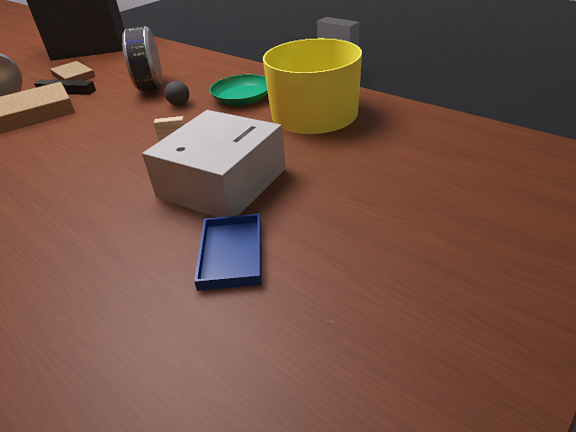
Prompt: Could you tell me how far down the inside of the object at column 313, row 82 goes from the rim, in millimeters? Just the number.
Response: 67

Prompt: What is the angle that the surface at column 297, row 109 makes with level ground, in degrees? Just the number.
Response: 87

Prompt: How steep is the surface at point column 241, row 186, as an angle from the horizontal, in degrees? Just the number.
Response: 90

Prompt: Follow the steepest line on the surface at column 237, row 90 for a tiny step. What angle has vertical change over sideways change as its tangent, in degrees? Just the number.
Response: 1

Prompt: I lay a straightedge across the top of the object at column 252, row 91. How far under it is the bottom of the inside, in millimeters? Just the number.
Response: 12

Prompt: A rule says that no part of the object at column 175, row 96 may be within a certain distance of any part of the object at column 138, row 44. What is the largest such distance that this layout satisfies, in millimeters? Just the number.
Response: 34

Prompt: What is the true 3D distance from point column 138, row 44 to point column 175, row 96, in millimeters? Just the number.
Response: 92

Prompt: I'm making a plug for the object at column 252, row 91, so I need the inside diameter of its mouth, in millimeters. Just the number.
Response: 81

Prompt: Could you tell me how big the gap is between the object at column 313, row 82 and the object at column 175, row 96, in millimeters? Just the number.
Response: 119

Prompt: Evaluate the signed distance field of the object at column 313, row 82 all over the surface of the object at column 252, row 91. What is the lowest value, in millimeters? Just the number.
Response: 20

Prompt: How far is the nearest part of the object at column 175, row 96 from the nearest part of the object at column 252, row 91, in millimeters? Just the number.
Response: 28

